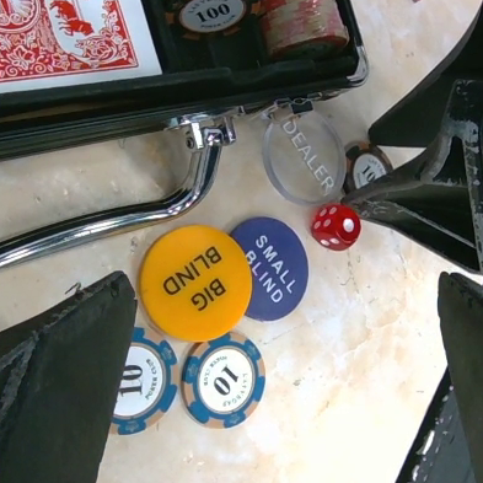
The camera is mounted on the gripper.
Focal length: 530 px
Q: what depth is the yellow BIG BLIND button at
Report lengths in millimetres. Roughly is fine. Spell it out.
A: two hundred twenty-one millimetres
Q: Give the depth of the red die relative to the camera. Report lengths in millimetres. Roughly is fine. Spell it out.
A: two hundred sixty millimetres
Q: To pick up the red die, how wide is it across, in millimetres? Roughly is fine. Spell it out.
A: twenty-two millimetres
